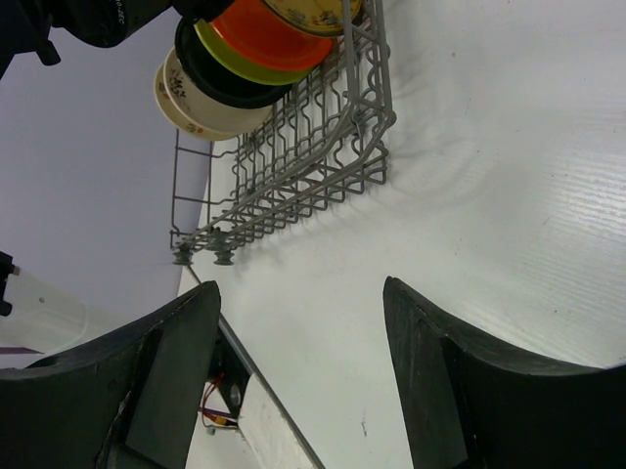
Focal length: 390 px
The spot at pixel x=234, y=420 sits 0.518 metres from the camera.
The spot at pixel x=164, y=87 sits 0.483 metres from the camera.
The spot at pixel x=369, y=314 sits 0.336 metres from the camera.
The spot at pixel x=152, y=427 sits 0.087 metres from the camera.
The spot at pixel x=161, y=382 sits 0.093 metres from the camera.
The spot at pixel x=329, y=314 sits 0.382 metres from the camera.
